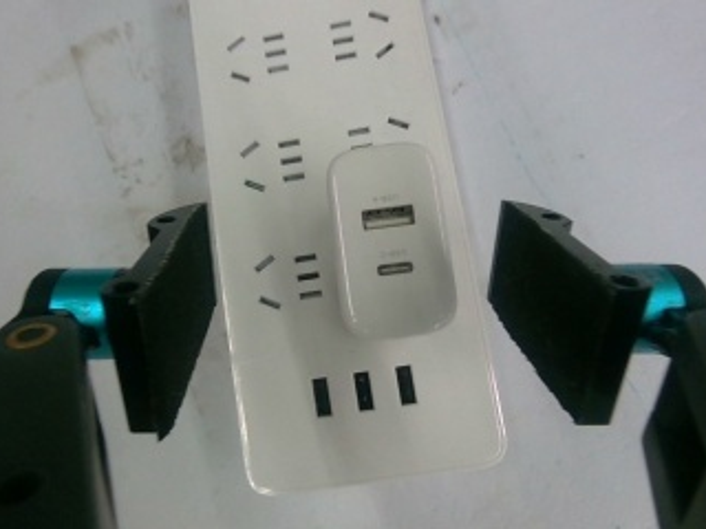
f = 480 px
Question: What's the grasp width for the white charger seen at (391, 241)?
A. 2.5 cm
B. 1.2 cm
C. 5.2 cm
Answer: A

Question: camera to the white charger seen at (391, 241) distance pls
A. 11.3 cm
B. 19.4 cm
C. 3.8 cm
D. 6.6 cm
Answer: A

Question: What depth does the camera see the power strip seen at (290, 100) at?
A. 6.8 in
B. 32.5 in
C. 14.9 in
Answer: A

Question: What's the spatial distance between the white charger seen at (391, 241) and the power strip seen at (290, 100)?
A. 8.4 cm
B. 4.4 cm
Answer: A

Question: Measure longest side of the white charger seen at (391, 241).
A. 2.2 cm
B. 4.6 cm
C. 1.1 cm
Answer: B

